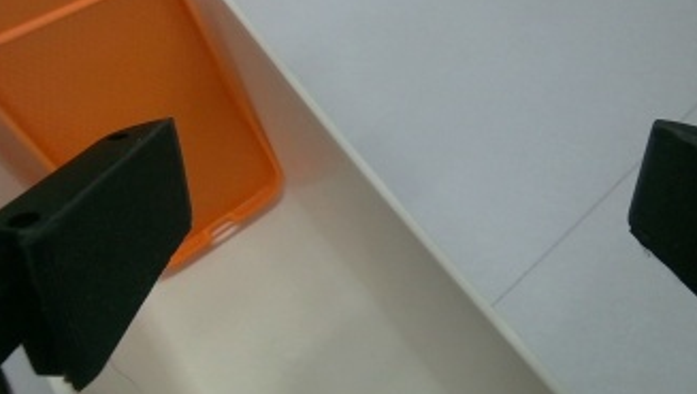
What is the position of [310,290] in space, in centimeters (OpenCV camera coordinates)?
(-1.7, 4.2, 21.3)

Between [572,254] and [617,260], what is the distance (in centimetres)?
2.4

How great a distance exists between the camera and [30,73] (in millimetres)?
160

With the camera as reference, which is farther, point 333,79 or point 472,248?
point 333,79

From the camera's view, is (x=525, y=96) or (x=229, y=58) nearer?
(x=229, y=58)

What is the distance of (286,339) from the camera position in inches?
8.03

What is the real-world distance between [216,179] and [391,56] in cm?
13.2

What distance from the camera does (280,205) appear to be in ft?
0.750

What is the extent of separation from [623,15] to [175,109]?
29.8 cm

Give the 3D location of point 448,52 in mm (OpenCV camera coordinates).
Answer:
(63, -90, 280)

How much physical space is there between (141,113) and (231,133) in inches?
1.45

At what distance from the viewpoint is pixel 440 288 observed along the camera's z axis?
139 mm

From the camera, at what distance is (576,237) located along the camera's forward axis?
0.231 m

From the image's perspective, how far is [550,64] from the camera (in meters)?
0.280

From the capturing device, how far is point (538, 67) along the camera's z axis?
10.97 inches

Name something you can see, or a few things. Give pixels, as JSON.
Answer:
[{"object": "white bin", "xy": [376, 273]}]

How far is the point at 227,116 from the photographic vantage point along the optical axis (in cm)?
20.1

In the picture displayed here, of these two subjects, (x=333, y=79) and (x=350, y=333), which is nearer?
(x=350, y=333)
